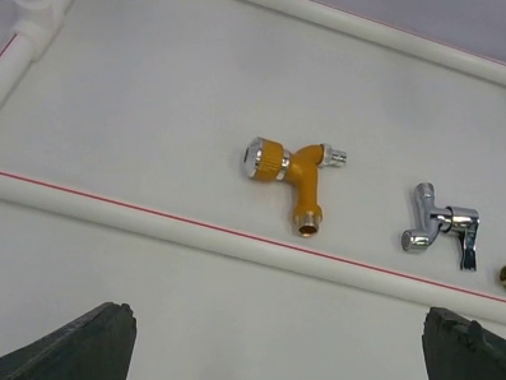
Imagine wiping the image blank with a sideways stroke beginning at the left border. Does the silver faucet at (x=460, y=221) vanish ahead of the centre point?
no
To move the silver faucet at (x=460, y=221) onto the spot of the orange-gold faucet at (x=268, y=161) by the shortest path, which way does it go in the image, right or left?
left
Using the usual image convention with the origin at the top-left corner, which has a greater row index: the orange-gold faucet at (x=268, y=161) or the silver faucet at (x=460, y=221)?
the silver faucet
